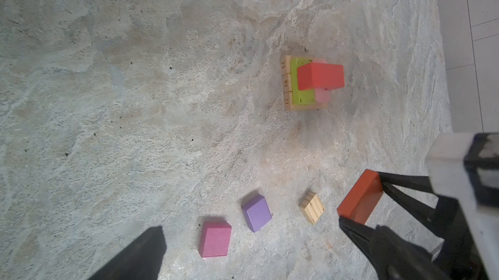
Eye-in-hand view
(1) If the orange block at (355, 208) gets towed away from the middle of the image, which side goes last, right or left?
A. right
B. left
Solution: B.
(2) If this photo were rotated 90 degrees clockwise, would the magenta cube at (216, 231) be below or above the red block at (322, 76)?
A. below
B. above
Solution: B.
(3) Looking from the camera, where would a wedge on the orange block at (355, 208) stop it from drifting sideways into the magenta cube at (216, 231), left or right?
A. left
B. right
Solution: A.
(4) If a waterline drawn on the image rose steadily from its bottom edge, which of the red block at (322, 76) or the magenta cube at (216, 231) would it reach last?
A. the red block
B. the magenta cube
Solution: A.
